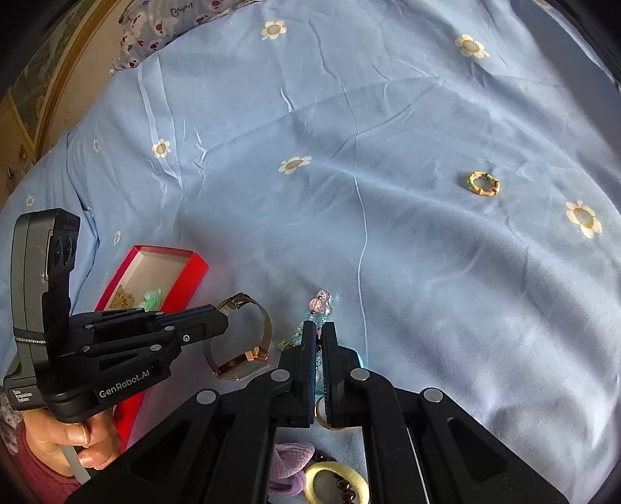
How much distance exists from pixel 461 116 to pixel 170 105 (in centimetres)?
52.2

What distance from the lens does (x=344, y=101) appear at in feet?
0.91

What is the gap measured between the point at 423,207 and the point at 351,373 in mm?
133

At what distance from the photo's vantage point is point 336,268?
165mm

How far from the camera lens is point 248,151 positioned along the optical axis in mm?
352

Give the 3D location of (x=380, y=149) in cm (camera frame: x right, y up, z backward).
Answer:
(7.2, 13.0, -23.7)

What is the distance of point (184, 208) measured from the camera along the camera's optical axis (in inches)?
14.67

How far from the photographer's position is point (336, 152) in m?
0.27

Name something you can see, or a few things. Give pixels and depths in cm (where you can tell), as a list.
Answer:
- pillow [167,23]
- yellow hair tie [335,482]
- small green-and-gold ring [483,184]
- purple scrunchie [289,465]: 8.8 cm

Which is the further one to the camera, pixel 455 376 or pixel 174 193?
pixel 174 193

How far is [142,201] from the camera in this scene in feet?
1.47

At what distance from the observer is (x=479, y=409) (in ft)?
0.28

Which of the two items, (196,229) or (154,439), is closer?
(154,439)

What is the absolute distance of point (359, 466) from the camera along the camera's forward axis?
0.09 m

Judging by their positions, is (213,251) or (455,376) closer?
(455,376)

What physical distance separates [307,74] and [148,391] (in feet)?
1.54

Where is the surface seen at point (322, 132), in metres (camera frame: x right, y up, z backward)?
(0.009, 0.181, -0.288)

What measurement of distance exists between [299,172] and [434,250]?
0.19m
